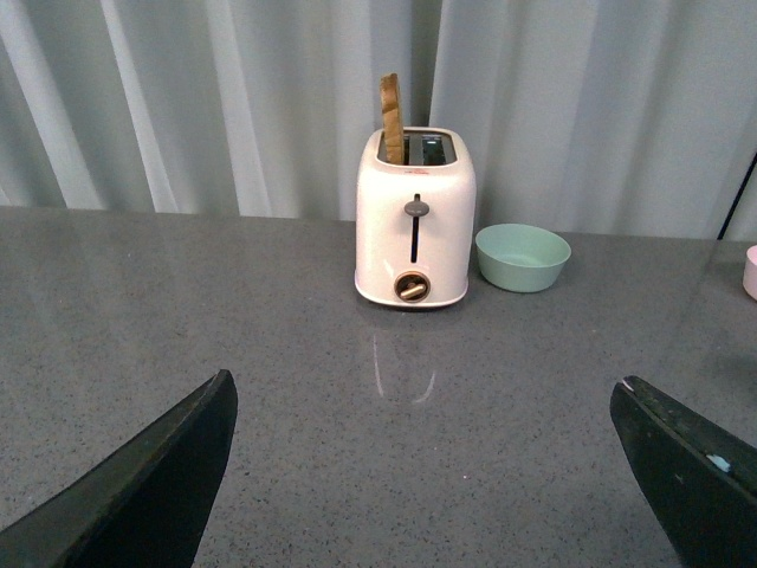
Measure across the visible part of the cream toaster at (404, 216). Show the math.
True size ≈ 12.4 cm
Endpoints: (356, 216), (473, 218)
Size in pixels = √((473 - 356)² + (218 - 216)²) = 117 px
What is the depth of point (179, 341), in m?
0.507
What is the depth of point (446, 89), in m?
0.636
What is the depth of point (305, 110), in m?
0.701
